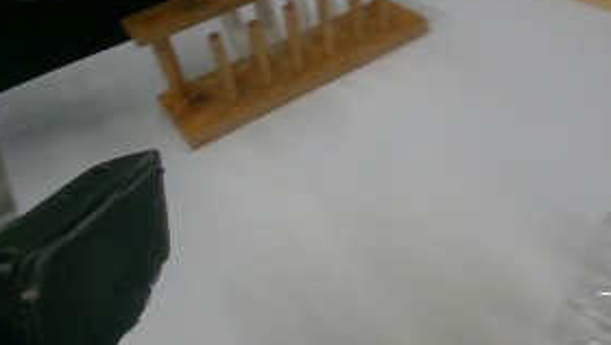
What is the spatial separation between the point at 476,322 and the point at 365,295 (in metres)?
0.058

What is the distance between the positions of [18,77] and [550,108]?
4.007ft

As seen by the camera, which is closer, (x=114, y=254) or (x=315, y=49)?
(x=114, y=254)

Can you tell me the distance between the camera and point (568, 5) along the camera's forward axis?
1.401ft

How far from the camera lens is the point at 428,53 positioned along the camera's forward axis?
15.94 inches

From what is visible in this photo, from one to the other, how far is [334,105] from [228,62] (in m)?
0.089

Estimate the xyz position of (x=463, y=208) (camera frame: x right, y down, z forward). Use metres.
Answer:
(0.097, 0.022, 0.284)

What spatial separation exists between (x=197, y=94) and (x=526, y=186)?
256 millimetres

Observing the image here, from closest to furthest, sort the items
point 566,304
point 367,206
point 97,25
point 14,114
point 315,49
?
point 566,304 < point 367,206 < point 315,49 < point 14,114 < point 97,25

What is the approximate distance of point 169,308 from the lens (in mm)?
272

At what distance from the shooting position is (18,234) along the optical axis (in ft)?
0.212

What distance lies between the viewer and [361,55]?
398 millimetres

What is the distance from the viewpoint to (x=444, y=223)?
0.916ft

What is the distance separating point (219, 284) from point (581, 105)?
279 millimetres

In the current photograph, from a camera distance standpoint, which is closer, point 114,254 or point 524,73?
point 114,254

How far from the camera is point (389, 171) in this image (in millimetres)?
315

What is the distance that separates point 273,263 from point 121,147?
17.5cm

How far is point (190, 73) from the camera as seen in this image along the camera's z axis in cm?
44.1

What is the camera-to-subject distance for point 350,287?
0.261 meters

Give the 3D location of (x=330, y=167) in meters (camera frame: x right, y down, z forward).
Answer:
(0.018, -0.004, 0.328)

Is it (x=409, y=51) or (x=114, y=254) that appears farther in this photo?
(x=409, y=51)

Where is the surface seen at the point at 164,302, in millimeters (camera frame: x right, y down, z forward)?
(-77, 71, 275)

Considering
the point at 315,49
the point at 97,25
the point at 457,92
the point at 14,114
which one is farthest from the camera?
the point at 97,25
